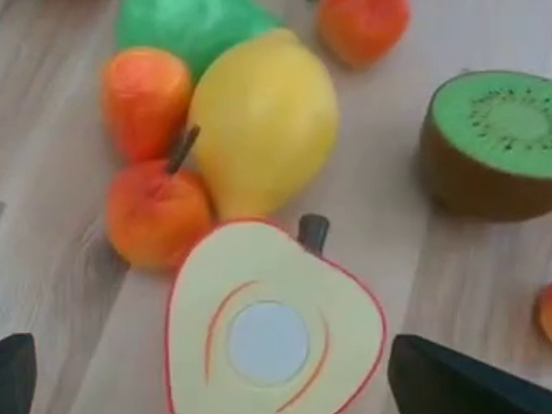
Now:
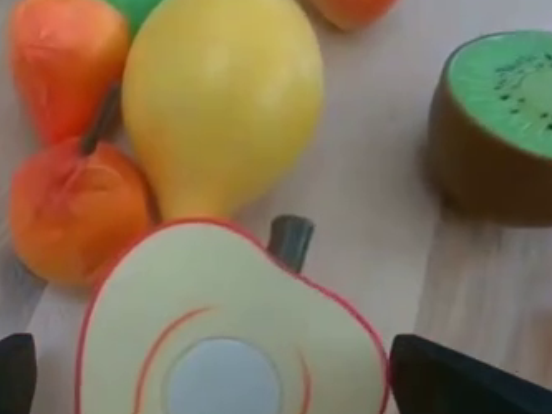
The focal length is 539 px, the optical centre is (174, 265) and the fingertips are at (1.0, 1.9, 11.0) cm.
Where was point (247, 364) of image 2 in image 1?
[285, 320]
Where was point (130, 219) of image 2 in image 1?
[196, 218]
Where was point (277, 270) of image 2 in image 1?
[305, 254]
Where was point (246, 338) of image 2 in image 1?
[283, 302]
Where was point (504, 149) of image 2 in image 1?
[474, 165]
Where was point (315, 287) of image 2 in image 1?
[333, 265]
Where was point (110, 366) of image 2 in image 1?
[189, 322]
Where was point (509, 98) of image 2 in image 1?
[479, 125]
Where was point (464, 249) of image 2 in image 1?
[451, 238]
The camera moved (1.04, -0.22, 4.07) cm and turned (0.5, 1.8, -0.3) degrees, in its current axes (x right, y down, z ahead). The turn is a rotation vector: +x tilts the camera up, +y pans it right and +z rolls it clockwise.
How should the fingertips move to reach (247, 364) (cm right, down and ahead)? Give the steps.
Match in image 1: (285, 320)
Lens distortion: small
With the camera's turn undone = (285, 320) rotated by (-0.5, -1.8, 0.3) degrees = (267, 325)
Shift in y = 325 - 364 = -39 px
Pixels from centre = 325 - 265 = 60 px
Depth = (focal length * move down - pixels from centre * move ahead) / shift = (539 * (-0.22) - 60 * 4.07) / (-39) = (-118.58 - 244.2) / (-39) = -362.78 / (-39) = 9.3 cm
Right of the camera = (x - centre x) * depth / focal length = (247 - 174) * 9.3 / 539 = 1.3 cm
Down from the camera = (y - centre y) * depth / focal length = (364 - 265) * 9.3 / 539 = 1.7 cm
From the fingertips = (right, down, depth) - fingertips = (1.3, 1.7, 9.3) - (1.0, 1.9, 11.0) = (0.3, -0.2, -1.7) cm
Between the fingers? yes
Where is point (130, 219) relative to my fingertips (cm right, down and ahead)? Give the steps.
Match in image 1: (196, 218)
Lens distortion: small
With the camera's turn undone = (196, 218) rotated by (-0.5, -1.8, 0.3) degrees = (179, 223)
Shift in x = 179 - 130 = 49 px
Pixels from centre = 179 - 174 = 5 px
Depth = (focal length * move right - pixels from centre * move ahead) / shift = (539 * 1.04 - 5 * 4.07) / 49 = (560.56 - 20.35) / 49 = 540.21 / 49 = 11.0 cm
Right of the camera = (x - centre x) * depth / focal length = (130 - 174) * 11.0 / 539 = -0.9 cm
Down from the camera = (y - centre y) * depth / focal length = (219 - 265) * 11.0 / 539 = -0.9 cm
From the fingertips = (right, down, depth) - fingertips = (-0.9, -0.9, 11.0) - (1.0, 1.9, 11.0) = (-1.9, -2.8, 0.0) cm
Between the fingers? no
